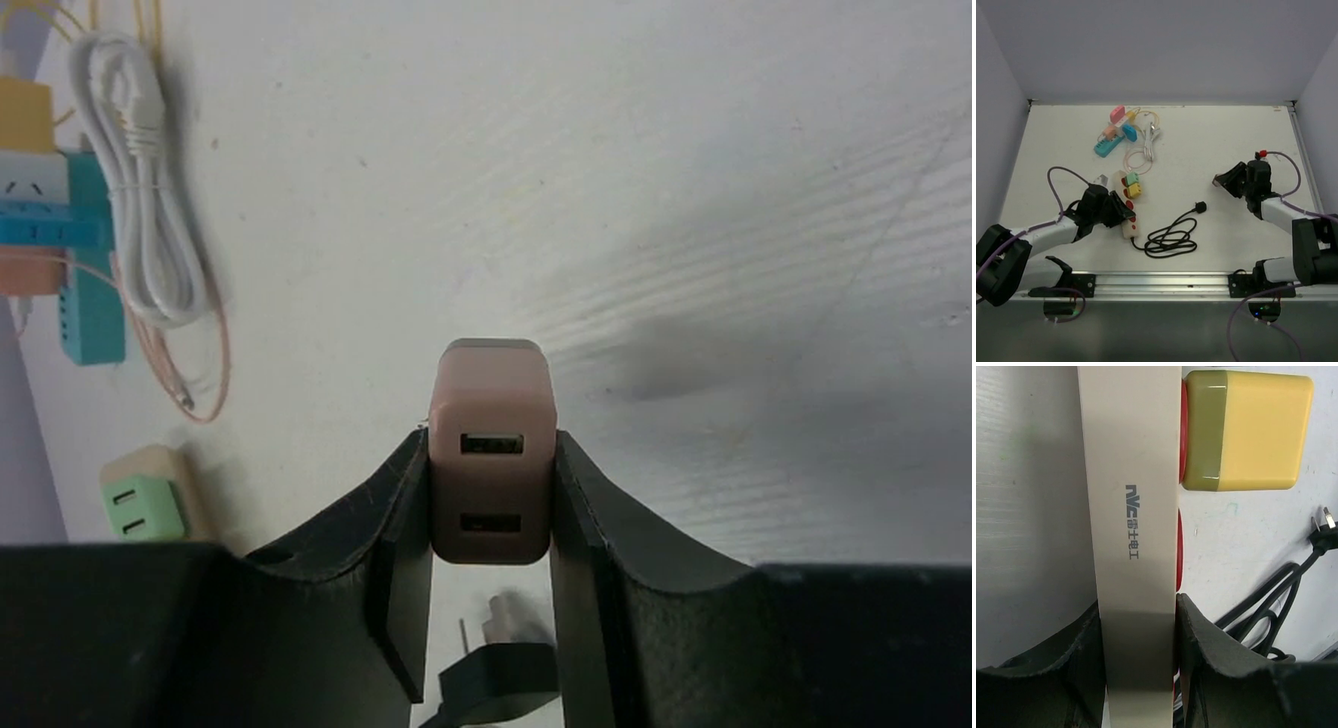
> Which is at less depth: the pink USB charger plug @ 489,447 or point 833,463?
pink USB charger plug @ 489,447
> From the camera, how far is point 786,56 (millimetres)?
142
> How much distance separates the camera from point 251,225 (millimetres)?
312
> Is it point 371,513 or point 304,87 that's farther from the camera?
point 304,87
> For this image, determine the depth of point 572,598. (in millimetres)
44
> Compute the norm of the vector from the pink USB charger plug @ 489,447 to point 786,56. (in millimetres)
117
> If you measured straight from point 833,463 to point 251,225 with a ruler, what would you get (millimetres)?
287
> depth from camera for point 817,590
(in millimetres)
33
